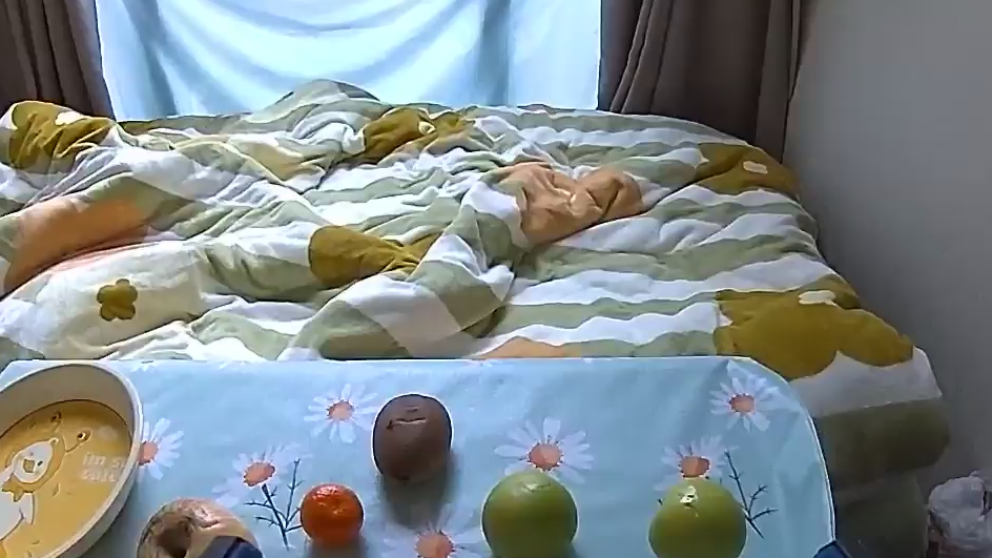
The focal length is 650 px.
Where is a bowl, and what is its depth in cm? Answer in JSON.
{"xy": [37, 472], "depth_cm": 37.5}
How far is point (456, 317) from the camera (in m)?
0.766
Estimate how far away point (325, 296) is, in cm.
84.1
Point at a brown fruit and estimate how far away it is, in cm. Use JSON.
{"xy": [411, 430], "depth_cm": 39.2}
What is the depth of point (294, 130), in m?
1.194
